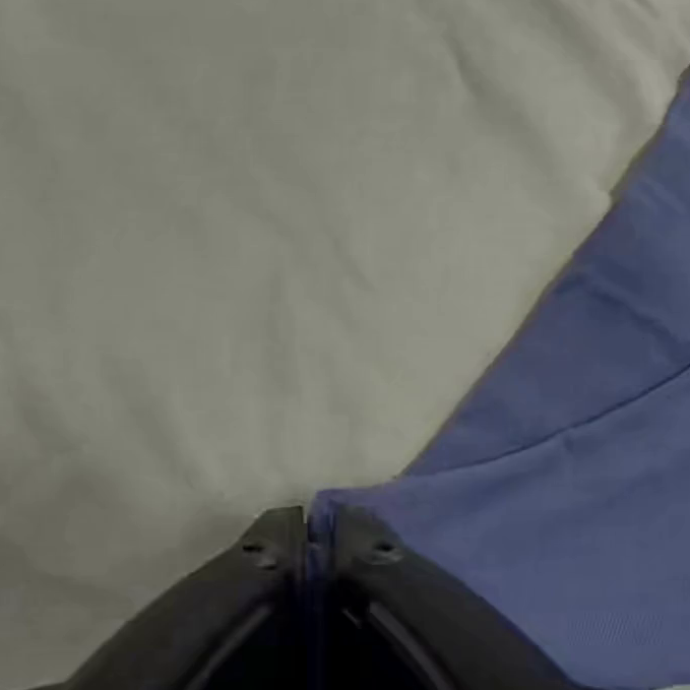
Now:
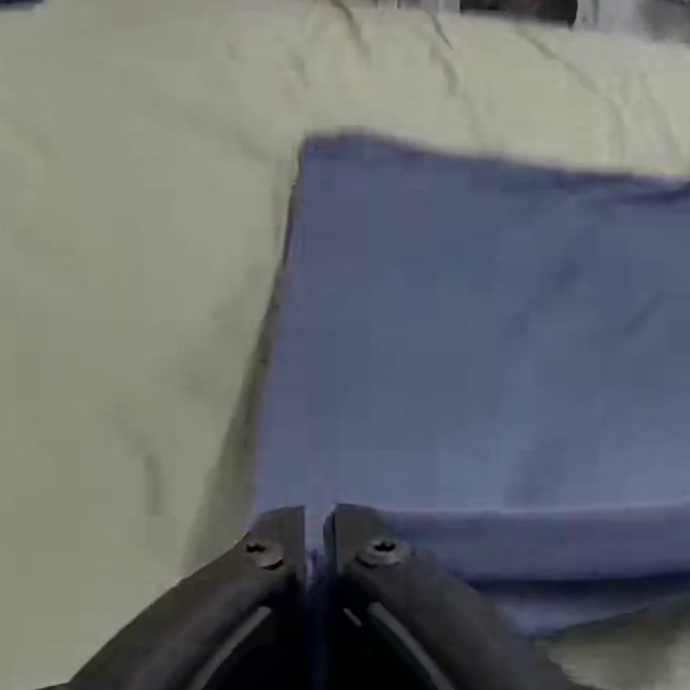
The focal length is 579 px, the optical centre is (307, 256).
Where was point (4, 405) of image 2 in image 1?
[8, 349]
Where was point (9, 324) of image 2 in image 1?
[35, 176]
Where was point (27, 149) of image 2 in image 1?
out of view
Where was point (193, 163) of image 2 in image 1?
out of view
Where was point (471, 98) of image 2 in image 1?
out of view
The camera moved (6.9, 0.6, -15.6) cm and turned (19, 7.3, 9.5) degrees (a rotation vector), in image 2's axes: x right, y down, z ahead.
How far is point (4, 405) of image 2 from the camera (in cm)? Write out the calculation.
Same point in image 1: (8, 349)
Lens distortion: too large to triangulate
Depth ≈ 27.3 cm
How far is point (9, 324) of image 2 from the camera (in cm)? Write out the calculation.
Same point in image 1: (35, 176)
Lens distortion: too large to triangulate
Depth ≈ 31.5 cm
